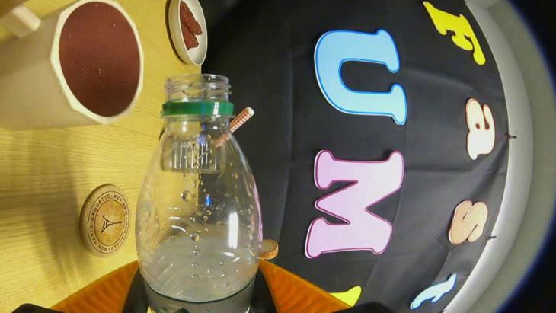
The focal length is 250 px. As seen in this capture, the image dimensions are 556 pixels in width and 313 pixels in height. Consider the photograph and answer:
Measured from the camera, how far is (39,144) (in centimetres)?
14.5

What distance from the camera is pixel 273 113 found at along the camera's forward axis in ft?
2.193

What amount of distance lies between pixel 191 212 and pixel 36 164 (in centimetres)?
17.8

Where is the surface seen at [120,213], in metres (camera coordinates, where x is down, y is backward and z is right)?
(0.083, -0.255, -0.189)

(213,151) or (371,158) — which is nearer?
(213,151)

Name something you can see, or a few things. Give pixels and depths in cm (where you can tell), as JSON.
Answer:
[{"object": "small white dish", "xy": [187, 26], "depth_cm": 49.4}, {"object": "bottle", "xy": [198, 217], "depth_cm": 9.2}, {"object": "cup", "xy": [66, 64]}, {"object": "coaster", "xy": [104, 219], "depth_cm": 22.1}]

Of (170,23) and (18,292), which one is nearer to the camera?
(18,292)

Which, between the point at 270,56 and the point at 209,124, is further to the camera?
the point at 270,56

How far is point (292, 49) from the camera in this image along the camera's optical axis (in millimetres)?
674

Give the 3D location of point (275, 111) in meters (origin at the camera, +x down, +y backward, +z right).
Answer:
(-0.138, -0.669, -0.003)

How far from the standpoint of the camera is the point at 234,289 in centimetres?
9.8

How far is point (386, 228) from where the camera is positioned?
0.700 metres

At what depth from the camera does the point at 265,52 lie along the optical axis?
26.41 inches

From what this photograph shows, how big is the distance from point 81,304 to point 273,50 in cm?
74.6

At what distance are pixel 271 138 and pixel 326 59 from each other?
31.7 cm

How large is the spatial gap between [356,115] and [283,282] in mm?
645

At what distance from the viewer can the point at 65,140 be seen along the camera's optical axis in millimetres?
180

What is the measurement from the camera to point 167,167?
0.092 meters
